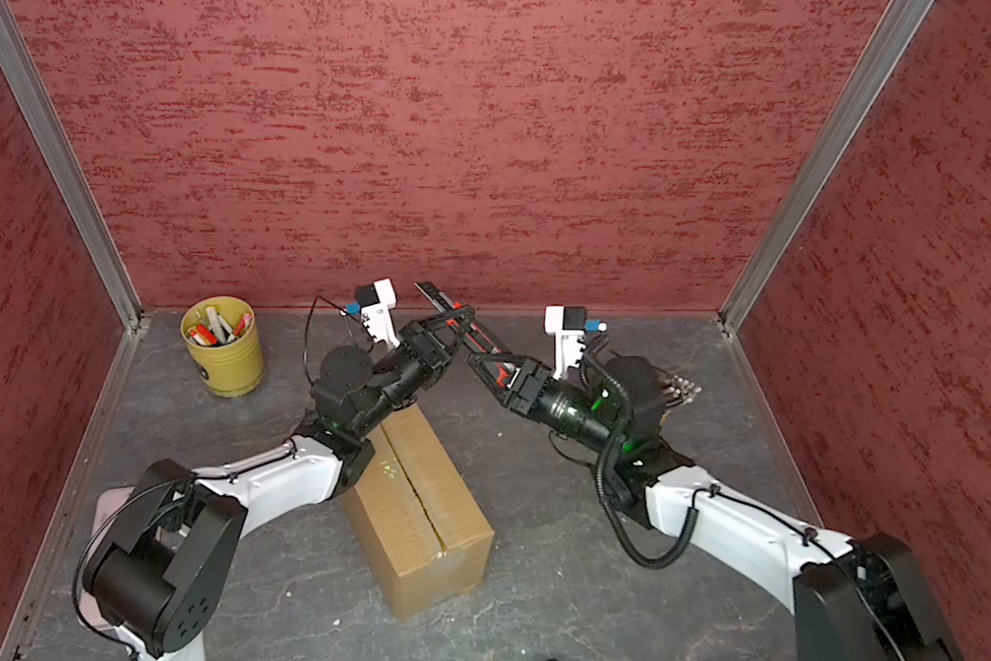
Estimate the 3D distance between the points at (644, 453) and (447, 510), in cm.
24.9
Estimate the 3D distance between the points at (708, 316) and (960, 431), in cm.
51.9
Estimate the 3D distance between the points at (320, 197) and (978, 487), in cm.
97.4
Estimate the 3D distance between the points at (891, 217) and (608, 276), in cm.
43.3
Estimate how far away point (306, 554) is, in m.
0.93
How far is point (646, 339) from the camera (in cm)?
120.1
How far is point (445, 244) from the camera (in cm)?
113.6
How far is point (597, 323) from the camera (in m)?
0.74
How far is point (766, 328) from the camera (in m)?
1.17
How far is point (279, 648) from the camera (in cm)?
84.0
